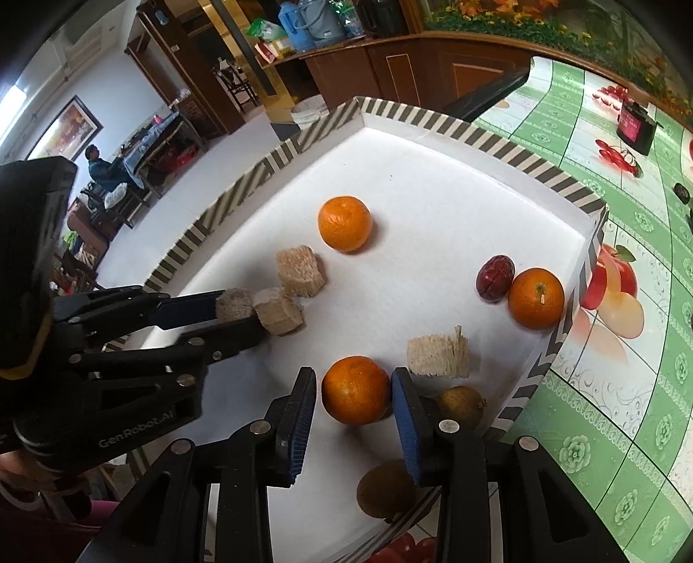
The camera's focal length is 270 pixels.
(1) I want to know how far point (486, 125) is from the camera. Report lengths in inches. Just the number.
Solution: 8.7
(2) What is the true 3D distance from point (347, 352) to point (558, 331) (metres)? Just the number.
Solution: 0.109
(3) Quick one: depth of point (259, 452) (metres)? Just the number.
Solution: 0.064
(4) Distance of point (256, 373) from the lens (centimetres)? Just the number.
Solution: 15.0
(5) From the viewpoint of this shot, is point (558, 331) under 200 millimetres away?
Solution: yes
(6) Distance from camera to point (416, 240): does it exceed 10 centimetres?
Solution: yes
